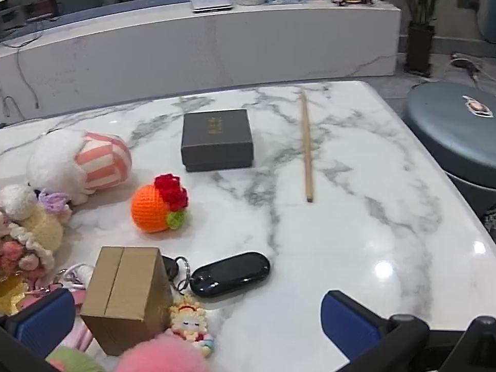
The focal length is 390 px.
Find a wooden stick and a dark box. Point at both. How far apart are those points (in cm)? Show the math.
Wooden stick: pixel (306, 116), depth ≈ 47.1 cm
Dark box: pixel (218, 139), depth ≈ 39.5 cm
Gap in the image plane ≈ 12.6 cm
Depth gap = 47.1 - 39.5 = 7.6 cm
Distance = √(gap in the image plane² + depth gap²) = √(12.6² + 7.6²) = 14.7 cm
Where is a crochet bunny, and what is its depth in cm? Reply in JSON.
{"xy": [76, 163], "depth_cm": 35.4}
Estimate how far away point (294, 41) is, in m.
1.34
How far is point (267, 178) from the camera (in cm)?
39.3
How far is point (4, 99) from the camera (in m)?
1.38
